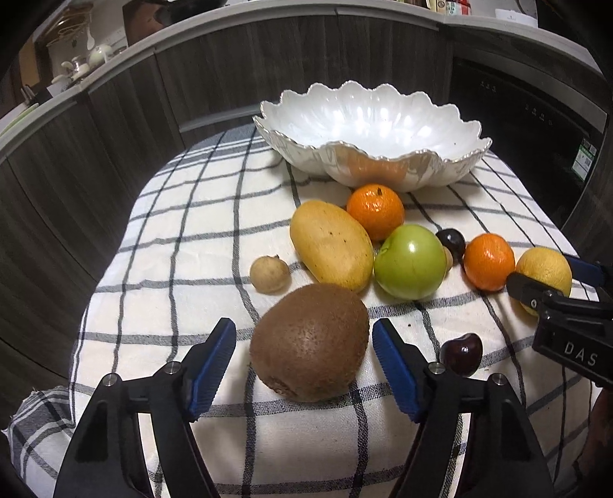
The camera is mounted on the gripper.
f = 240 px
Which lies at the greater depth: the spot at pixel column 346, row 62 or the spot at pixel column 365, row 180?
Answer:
the spot at pixel column 346, row 62
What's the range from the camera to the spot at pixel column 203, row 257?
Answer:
7.5 inches
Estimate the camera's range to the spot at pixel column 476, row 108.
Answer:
18.4 inches
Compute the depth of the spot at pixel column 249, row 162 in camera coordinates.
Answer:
11.4 inches
